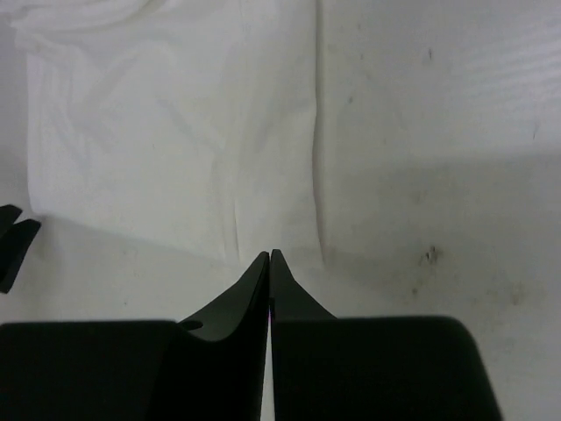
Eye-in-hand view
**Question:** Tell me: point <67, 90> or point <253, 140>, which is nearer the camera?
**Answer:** Point <253, 140>

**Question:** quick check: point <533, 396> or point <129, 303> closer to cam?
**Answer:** Point <533, 396>

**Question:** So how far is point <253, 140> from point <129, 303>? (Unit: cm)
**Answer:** 19.7 cm

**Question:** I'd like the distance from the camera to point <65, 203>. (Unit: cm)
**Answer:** 33.4 cm

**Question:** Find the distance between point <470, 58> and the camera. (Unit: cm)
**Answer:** 12.2 cm

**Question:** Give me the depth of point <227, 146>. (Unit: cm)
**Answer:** 19.7 cm

